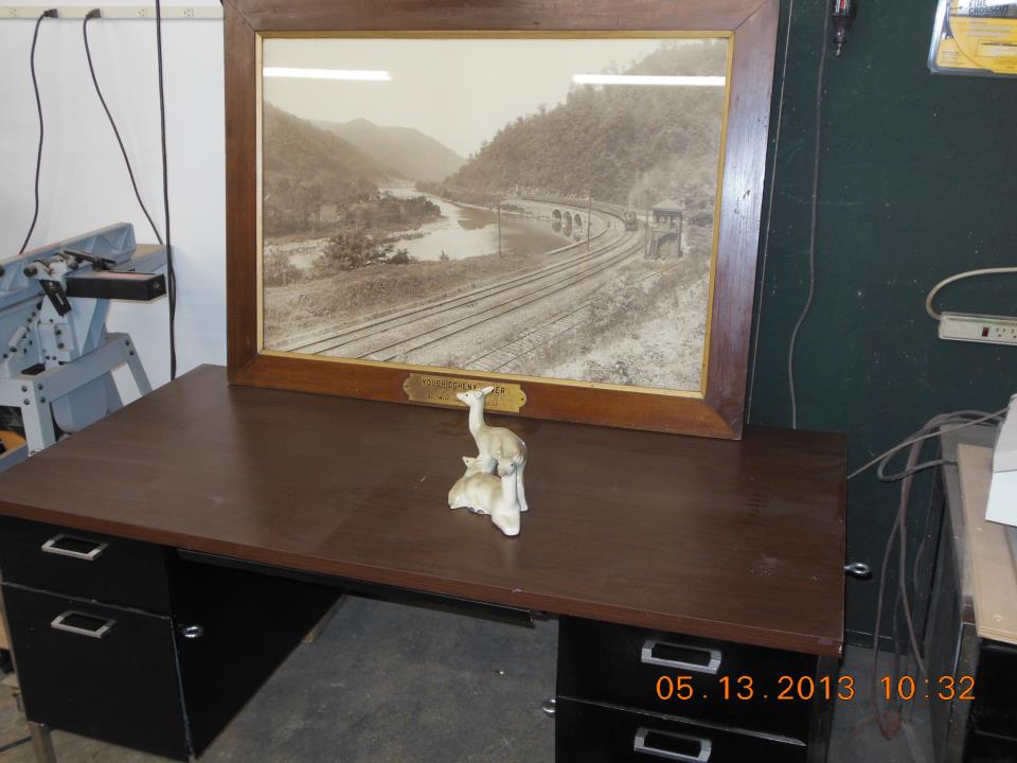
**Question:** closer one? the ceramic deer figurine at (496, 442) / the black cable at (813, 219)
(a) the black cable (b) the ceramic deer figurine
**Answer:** (b)

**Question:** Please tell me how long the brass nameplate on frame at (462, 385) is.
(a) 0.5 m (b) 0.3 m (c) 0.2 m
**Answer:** (b)

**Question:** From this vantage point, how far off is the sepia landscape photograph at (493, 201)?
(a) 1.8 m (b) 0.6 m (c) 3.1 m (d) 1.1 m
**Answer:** (c)

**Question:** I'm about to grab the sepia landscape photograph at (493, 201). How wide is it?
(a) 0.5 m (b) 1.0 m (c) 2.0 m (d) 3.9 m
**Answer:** (b)

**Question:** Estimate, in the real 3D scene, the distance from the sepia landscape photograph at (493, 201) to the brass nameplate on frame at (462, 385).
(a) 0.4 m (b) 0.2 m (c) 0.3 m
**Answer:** (a)

